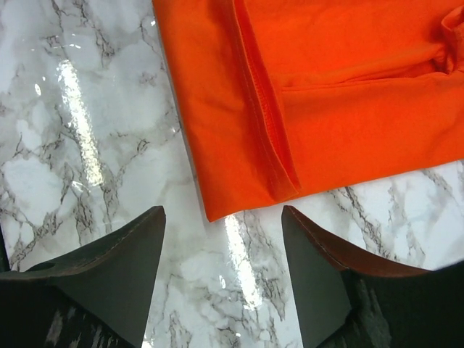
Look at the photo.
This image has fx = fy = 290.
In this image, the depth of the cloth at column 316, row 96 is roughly 0.269m.
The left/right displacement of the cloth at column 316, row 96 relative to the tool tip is 0.085m to the right.
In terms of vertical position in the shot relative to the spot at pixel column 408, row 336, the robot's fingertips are further up.
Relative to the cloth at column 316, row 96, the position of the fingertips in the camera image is lower.
